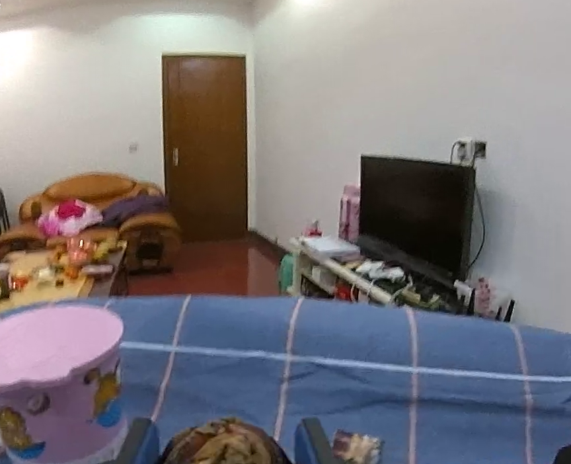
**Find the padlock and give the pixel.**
not visible

**Which has the larger depth value, the spot at (x=19, y=369) or the blue checked cloth at (x=369, y=392)?**
the blue checked cloth at (x=369, y=392)

